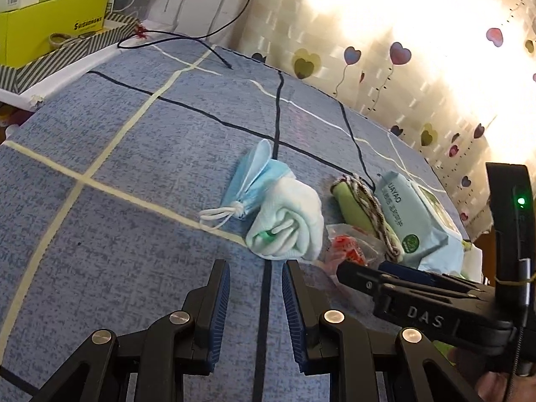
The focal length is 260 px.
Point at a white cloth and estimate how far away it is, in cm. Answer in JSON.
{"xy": [287, 230], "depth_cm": 19.0}
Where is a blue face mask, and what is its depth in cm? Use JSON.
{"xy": [258, 172], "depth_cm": 22.8}
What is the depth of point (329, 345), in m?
0.07
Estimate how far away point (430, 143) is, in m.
0.69
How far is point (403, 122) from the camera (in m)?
0.65
